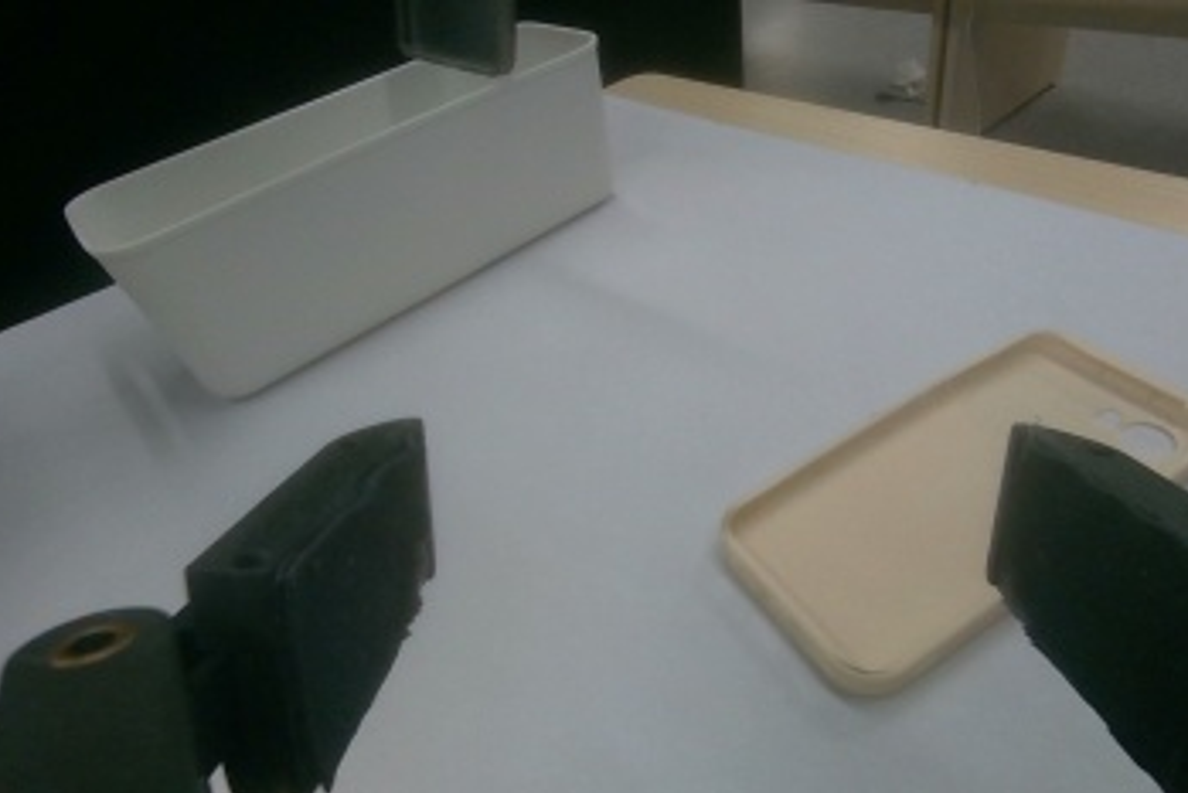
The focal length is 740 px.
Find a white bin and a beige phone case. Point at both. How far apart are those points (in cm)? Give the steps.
White bin: at (345, 205), depth ≈ 35.7 cm
Beige phone case: at (975, 512), depth ≈ 25.2 cm
Difference in the image plane ≈ 29.0 cm
Depth difference = 35.7 - 25.2 = 10.5 cm
Total distance = sqrt(difference in the image plane^2 + depth difference^2) = sqrt(29.0^2 + 10.5^2) = 30.8 cm
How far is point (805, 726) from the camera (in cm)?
21.1
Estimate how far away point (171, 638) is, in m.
0.062
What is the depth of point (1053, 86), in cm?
205.1
